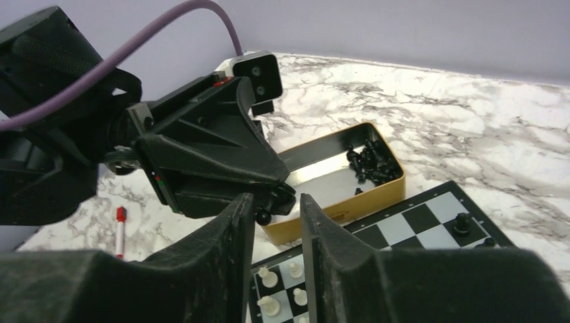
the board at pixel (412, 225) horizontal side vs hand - right
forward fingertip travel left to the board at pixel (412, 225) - 7.9 centimeters
